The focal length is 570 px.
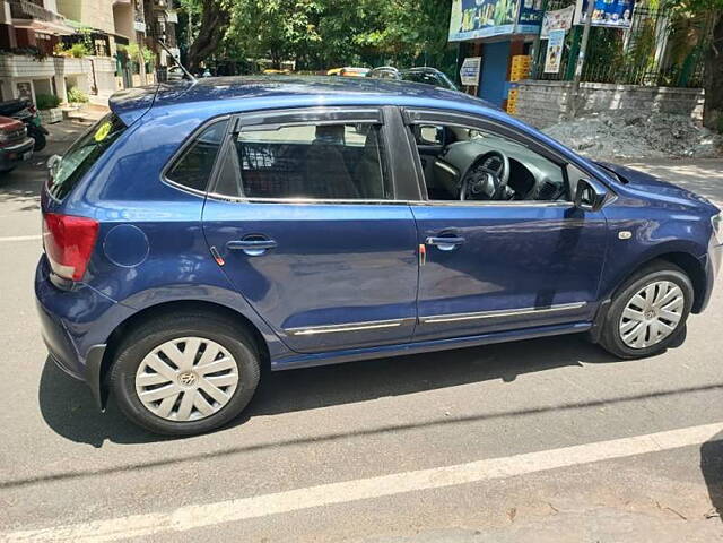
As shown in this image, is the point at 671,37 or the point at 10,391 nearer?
the point at 10,391

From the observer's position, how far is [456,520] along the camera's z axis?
95.3 inches

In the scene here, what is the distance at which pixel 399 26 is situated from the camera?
19484 mm

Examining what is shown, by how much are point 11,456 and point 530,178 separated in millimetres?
3258

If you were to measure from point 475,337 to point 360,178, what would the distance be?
116cm

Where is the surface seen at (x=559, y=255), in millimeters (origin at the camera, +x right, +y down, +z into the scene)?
(1144, -95, 3285)

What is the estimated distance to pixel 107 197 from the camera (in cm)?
259

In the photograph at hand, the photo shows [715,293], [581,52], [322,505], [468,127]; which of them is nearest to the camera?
[322,505]

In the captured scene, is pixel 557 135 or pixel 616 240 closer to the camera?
pixel 616 240

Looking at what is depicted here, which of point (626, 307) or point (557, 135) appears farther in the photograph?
point (557, 135)

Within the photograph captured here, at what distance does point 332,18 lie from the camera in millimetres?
22984

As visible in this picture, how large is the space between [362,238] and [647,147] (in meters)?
10.9

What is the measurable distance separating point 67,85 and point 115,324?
22.2 m

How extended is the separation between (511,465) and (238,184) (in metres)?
1.90

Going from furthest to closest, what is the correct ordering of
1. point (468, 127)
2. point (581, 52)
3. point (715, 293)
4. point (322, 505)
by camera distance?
point (581, 52)
point (715, 293)
point (468, 127)
point (322, 505)

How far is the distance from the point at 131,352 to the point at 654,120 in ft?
41.3

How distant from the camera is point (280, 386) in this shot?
3.43 meters

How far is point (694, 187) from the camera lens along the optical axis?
889 centimetres

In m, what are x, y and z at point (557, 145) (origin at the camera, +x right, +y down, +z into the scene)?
(1.12, -0.72, 3.26)

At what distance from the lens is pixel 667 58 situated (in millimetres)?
12391

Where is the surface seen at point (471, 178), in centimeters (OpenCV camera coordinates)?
(69, -59, 358)

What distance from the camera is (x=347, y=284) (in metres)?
2.91

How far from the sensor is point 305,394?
3350mm
